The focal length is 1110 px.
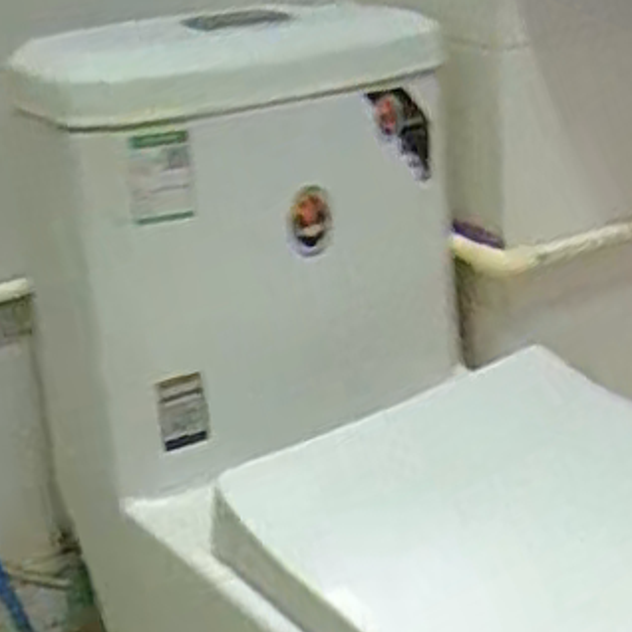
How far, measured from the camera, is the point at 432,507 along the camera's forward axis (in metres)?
0.946

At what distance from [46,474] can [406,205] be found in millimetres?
455

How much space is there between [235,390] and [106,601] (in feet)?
0.846

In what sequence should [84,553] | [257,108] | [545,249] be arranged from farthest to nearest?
1. [84,553]
2. [545,249]
3. [257,108]

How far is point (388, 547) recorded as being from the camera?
951 millimetres

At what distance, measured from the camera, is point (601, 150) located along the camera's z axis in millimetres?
1023

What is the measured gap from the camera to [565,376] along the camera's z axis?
3.026 feet

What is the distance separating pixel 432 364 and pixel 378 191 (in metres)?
0.200

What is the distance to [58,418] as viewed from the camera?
109.7cm

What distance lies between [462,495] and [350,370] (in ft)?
0.622

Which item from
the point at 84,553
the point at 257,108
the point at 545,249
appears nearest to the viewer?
the point at 257,108

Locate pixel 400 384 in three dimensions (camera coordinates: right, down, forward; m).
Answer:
(0.082, 0.066, 1.081)

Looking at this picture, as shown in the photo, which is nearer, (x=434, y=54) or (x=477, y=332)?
(x=434, y=54)

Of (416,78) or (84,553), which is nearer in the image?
(416,78)

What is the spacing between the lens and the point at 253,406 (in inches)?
43.20

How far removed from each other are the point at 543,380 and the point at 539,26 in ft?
0.970

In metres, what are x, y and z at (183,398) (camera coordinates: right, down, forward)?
(-0.102, 0.064, 0.884)

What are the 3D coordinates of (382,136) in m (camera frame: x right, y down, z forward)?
(0.055, -0.148, 0.908)

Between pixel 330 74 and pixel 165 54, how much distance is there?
0.134 m

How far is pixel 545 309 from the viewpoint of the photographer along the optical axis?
1046 millimetres

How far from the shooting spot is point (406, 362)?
106.8cm

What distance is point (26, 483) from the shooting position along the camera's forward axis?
3.722 feet
